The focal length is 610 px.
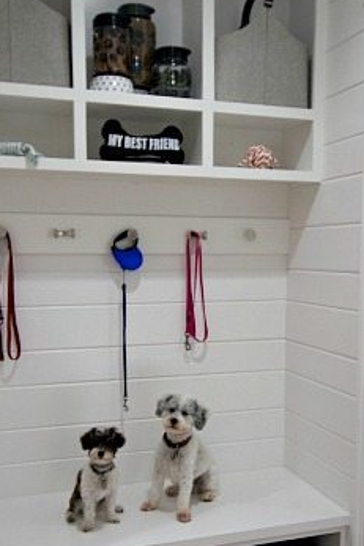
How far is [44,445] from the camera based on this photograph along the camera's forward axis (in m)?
2.26

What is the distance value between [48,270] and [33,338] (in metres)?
0.25

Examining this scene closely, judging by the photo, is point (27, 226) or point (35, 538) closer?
point (35, 538)

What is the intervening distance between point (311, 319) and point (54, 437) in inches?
42.0

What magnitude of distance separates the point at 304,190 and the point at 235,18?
27.5 inches

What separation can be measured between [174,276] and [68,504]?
93cm

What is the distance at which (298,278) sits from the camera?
2.42 m

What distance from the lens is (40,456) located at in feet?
7.39

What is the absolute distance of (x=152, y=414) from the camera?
2.38 m

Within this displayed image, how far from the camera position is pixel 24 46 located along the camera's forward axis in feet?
6.41

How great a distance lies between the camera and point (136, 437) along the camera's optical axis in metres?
2.36

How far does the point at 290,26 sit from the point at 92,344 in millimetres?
1439

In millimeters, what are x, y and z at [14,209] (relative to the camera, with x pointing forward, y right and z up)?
(2216, -586, 219)

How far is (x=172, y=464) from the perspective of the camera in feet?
6.84

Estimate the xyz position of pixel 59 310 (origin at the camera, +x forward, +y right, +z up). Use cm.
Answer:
(228, -45, -14)

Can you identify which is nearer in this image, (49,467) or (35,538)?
(35,538)

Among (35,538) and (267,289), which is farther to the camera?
(267,289)

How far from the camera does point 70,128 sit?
2245 mm

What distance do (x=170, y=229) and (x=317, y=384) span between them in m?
0.81

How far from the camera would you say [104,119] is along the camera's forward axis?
2.25 meters

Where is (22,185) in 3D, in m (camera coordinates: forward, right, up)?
(2.22, -0.56, 0.30)
